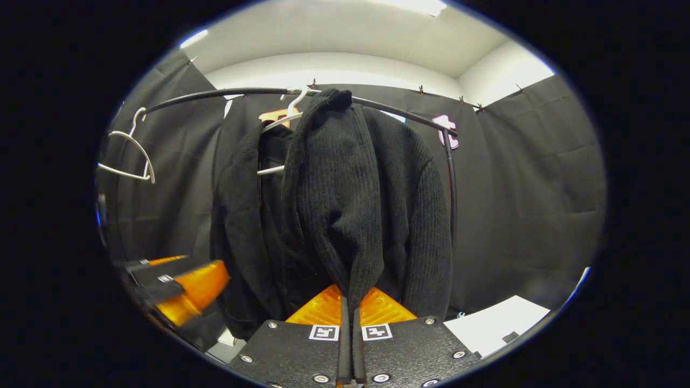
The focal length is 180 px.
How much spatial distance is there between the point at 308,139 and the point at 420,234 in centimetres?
12.7

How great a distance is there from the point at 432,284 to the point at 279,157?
0.313 meters

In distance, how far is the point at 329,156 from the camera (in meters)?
0.127

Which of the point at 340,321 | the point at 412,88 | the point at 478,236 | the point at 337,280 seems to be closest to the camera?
the point at 340,321

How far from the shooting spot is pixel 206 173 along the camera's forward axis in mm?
859

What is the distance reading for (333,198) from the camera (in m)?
0.120

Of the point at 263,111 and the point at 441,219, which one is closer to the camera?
the point at 441,219

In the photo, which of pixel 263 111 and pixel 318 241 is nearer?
pixel 318 241

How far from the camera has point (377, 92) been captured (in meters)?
1.083

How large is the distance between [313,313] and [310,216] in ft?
0.242

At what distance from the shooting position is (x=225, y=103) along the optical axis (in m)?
0.937

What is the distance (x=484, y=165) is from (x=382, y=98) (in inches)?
37.15

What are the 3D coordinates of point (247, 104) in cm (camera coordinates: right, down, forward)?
(-77.8, -84.2, 100.2)

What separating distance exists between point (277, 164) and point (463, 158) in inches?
46.83

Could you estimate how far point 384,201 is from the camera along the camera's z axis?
0.470ft

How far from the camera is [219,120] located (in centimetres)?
92.1

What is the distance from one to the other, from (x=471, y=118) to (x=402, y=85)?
70.2 centimetres

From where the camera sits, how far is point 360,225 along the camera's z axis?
113 millimetres

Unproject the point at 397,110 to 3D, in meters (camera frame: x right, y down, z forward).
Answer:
(0.128, -0.248, 0.366)

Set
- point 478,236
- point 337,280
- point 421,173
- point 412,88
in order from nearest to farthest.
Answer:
point 337,280
point 421,173
point 478,236
point 412,88

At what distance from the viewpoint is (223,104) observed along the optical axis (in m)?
0.923

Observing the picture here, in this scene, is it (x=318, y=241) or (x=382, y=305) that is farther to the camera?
(x=318, y=241)

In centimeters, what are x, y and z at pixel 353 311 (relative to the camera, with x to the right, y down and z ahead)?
(0.5, 7.9, 8.4)
